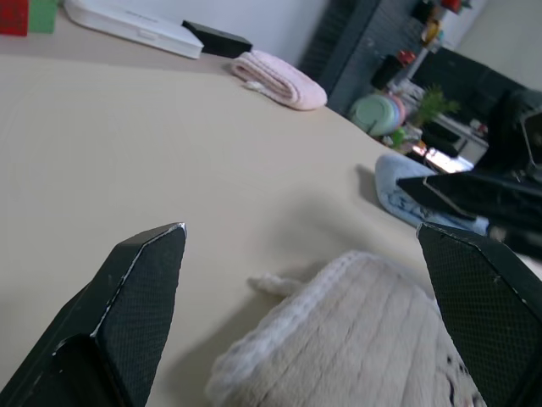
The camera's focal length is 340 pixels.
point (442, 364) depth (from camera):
7.1 inches
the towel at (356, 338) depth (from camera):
6.5 inches
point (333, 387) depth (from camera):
5.4 inches
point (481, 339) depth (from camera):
2.8 inches
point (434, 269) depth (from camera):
3.7 inches
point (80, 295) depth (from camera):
2.6 inches
